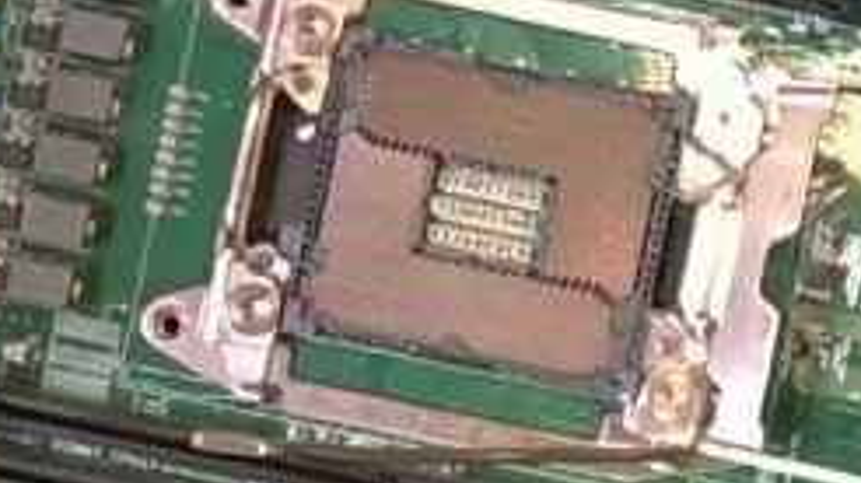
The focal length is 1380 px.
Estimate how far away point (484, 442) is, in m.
0.23
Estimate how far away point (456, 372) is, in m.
0.23
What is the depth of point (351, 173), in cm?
22.9
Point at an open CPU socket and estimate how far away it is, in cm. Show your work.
Location: (481, 211)
Edges: (667, 453), (737, 32)
Size in the image = sqrt((737 - 667)^2 + (453 - 32)^2) = 427 px
Real size: about 7.1 cm
Distance from the camera = focal length * real size / size in the image = 1380 * 7.1 / 427 = 22.9 cm
